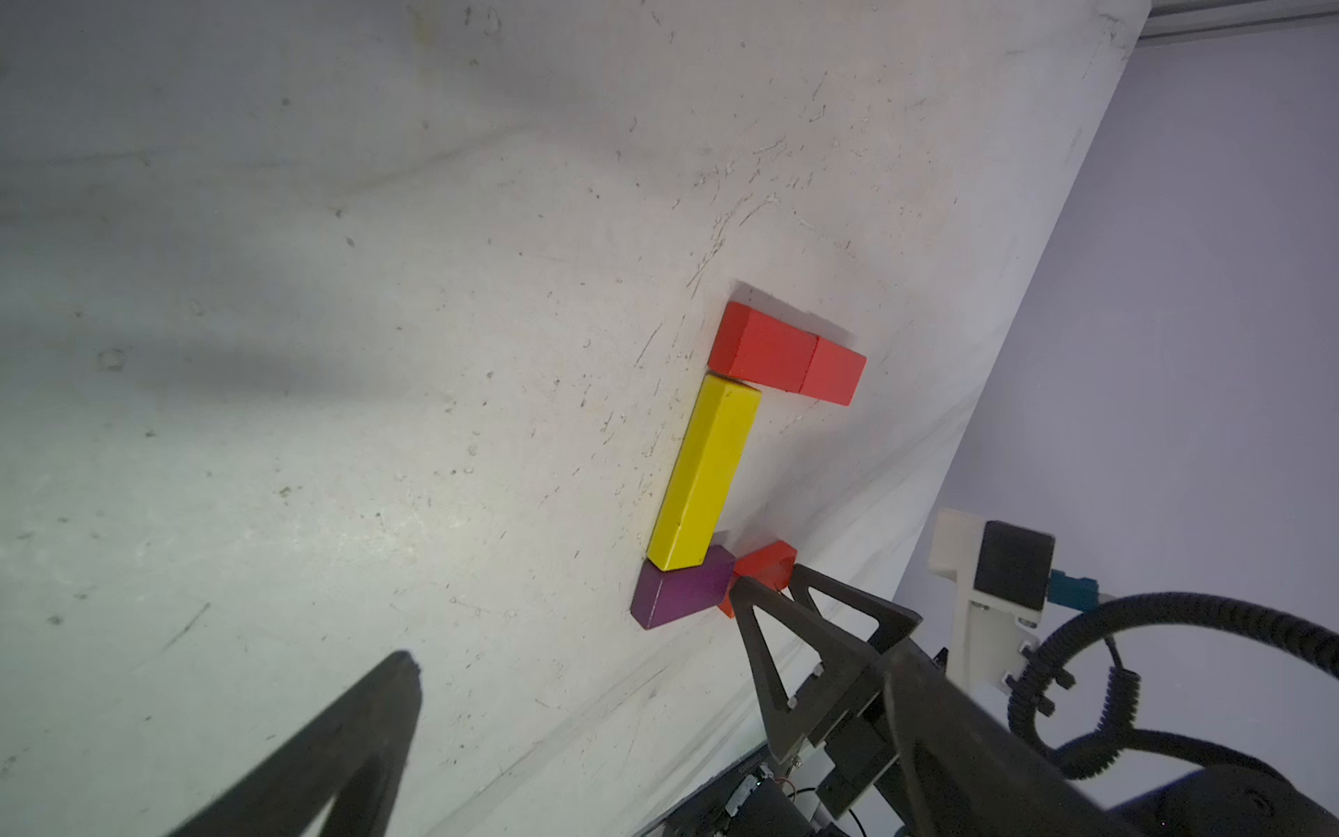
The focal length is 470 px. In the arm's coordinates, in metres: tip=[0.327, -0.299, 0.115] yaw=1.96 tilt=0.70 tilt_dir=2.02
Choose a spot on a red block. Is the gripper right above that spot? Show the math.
Red block: at (760, 350)
Where the gripper would land: (483, 479)
Gap right in the picture ~ 0.123 m
Gap up in the picture ~ 0.022 m
Picture right, in the arm's axes = (cos(yaw), sin(yaw)) = (cos(1.96), sin(1.96)) = (-0.379, 0.925)
Picture up, in the arm's axes = (-sin(yaw), cos(yaw)) = (-0.925, -0.379)
Move = gap right * picture right + gap up * picture up = 0.123 * (-0.379, 0.925) + 0.022 * (-0.925, -0.379) = (-0.067, 0.105) m
New position = tip + move = (0.327, -0.299) + (-0.067, 0.105) = (0.260, -0.194) m
Distance to move = sqrt((-0.067)**2 + 0.105**2) = 0.125 m
Lined up (within 0.02 m)? 0.125 >= 0.02, so no
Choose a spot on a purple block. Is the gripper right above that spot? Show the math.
Purple block: at (671, 594)
Where the gripper would land: (483, 479)
Gap right in the picture ~ 0.076 m
Gap up in the picture ~ -0.088 m
Picture right, in the arm's axes = (cos(yaw), sin(yaw)) = (cos(1.96), sin(1.96)) = (-0.379, 0.925)
Picture up, in the arm's axes = (-sin(yaw), cos(yaw)) = (-0.925, -0.379)
Move = gap right * picture right + gap up * picture up = 0.076 * (-0.379, 0.925) + (-0.088) * (-0.925, -0.379) = (0.053, 0.104) m
New position = tip + move = (0.327, -0.299) + (0.053, 0.104) = (0.380, -0.195) m
Distance to move = sqrt(0.053**2 + 0.104**2) = 0.117 m
Lined up (within 0.02 m)? 0.117 >= 0.02, so no
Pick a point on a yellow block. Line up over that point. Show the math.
Yellow block: at (727, 402)
Where the gripper would land: (483, 479)
Gap right in the picture ~ 0.107 m
Gap up in the picture ~ 0.002 m
Picture right, in the arm's axes = (cos(yaw), sin(yaw)) = (cos(1.96), sin(1.96)) = (-0.379, 0.925)
Picture up, in the arm's axes = (-sin(yaw), cos(yaw)) = (-0.925, -0.379)
Move = gap right * picture right + gap up * picture up = 0.107 * (-0.379, 0.925) + 0.002 * (-0.925, -0.379) = (-0.042, 0.098) m
New position = tip + move = (0.327, -0.299) + (-0.042, 0.098) = (0.285, -0.201) m
Distance to move = sqrt((-0.042)**2 + 0.098**2) = 0.107 m
Already lined up (within 0.02 m)? 0.107 >= 0.02, so no
